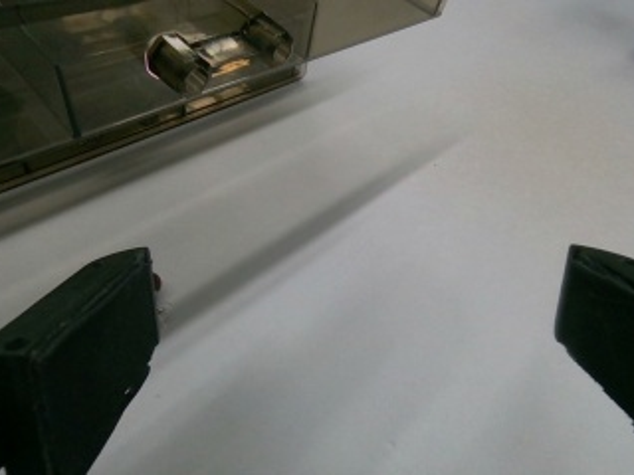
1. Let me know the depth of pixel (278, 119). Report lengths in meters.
0.227 meters
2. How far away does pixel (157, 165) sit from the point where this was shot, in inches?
7.5 inches
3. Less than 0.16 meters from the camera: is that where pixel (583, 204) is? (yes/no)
no
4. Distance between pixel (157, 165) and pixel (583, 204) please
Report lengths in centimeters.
21.2 centimeters
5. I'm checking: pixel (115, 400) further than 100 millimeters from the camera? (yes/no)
no
